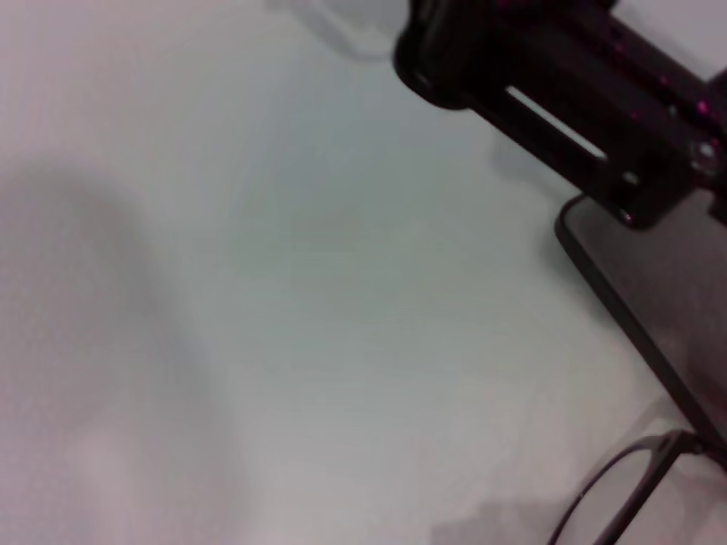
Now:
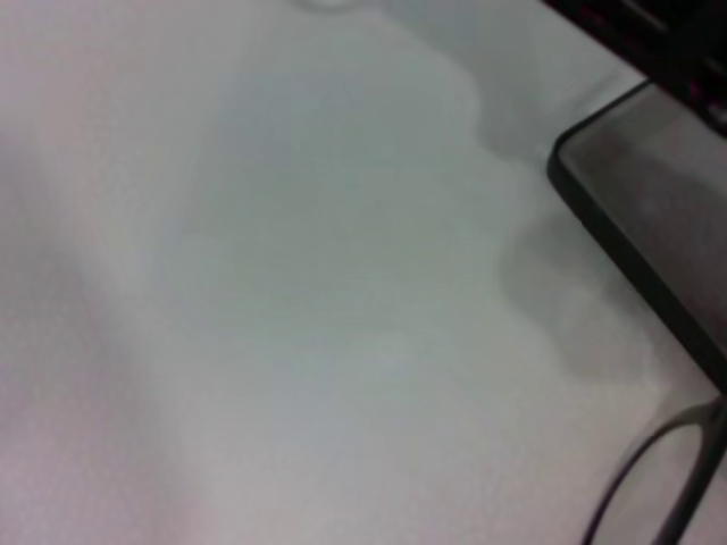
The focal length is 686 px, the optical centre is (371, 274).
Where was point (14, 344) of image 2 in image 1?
[116, 353]
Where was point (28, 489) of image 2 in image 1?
[128, 470]
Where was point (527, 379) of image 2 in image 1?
[529, 398]
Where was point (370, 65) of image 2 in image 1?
[409, 127]
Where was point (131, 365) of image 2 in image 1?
[209, 373]
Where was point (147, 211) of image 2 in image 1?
[222, 247]
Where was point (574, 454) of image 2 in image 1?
[564, 461]
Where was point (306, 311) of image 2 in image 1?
[350, 335]
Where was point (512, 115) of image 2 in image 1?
[528, 173]
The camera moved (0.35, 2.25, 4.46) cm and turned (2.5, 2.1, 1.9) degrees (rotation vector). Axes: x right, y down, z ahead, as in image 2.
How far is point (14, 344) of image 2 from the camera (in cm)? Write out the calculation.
In image 1: (116, 353)
Lens distortion: small
Corrected for the turn = (116, 353) rotated by (-2.5, -2.1, -1.9) degrees = (89, 394)
Shift in x = 89 - 14 = 75 px
Pixels from centre = 89 - 371 = -282 px
Depth = (focal length * move right - pixels from centre * move ahead) / shift = (686 * 0.35 - (-282) * 4.46) / 75 = (240.1 - (-1257.72)) / 75 = 1497.82 / 75 = 20.0 cm
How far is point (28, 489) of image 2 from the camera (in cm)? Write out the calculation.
In image 1: (128, 470)
Lens distortion: small
Corrected for the turn = (128, 470) rotated by (-2.5, -2.1, -1.9) degrees = (103, 514)
Shift in x = 103 - 28 = 75 px
Pixels from centre = 103 - 371 = -268 px
Depth = (focal length * move right - pixels from centre * move ahead) / shift = (686 * 0.35 - (-268) * 4.46) / 75 = (240.1 - (-1195.28)) / 75 = 1435.38 / 75 = 19.1 cm
